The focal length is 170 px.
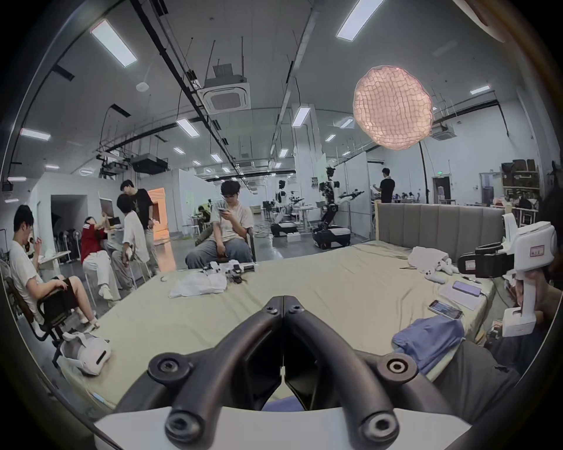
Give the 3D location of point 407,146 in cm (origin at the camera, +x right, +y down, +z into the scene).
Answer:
(119.1, -75.1, 116.6)

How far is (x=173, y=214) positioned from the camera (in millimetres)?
6256

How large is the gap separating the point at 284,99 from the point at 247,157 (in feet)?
14.33

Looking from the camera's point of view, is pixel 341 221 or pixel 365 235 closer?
pixel 365 235

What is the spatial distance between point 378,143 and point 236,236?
5.907 feet

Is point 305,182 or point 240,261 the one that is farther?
point 305,182

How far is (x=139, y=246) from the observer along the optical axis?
1.59m

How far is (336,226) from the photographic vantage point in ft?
10.77

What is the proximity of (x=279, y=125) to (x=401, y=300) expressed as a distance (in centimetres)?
715.4

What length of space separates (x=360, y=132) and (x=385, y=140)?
7.83 m

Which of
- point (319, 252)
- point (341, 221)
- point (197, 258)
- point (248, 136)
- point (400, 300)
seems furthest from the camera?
point (248, 136)

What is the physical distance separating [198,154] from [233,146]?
1851 mm

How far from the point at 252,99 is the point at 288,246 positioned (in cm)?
565.2

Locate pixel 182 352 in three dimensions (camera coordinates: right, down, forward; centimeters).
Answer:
(-31.9, 40.9, 36.5)

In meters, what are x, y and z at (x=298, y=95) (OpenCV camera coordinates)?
(0.651, -4.972, 5.107)

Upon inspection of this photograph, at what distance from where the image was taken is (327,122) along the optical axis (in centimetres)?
669.1

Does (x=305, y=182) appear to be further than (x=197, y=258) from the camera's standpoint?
Yes

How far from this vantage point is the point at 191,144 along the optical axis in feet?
21.29

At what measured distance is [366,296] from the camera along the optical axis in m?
0.63

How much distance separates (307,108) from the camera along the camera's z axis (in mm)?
3653

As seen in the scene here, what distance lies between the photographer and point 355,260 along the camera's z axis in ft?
3.43

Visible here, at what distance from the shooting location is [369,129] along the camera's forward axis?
4.587 feet

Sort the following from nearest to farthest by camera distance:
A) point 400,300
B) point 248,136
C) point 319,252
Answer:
point 400,300 → point 319,252 → point 248,136
